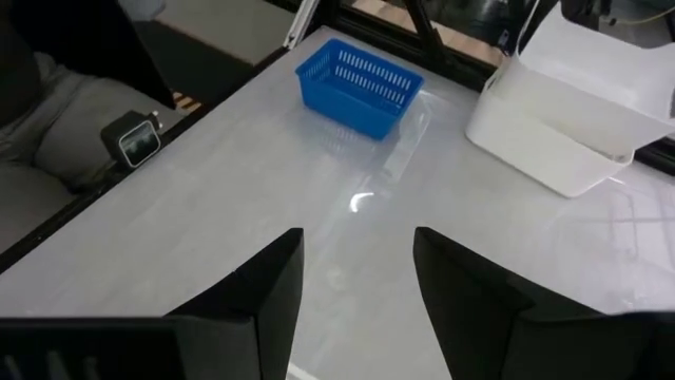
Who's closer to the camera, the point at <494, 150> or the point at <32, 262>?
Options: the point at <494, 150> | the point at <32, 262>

the point at <32, 262>

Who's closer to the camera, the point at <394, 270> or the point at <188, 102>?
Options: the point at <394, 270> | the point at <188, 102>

the point at <394, 270>

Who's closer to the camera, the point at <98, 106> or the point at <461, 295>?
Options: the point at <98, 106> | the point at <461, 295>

the point at <461, 295>

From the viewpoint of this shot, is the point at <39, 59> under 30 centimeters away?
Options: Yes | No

No

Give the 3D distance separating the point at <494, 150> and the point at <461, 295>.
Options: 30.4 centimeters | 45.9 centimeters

45.9 centimeters

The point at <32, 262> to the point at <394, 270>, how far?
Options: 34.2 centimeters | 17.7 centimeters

34.2 centimeters

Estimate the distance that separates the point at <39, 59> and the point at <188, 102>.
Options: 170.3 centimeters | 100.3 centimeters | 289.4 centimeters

100.3 centimeters

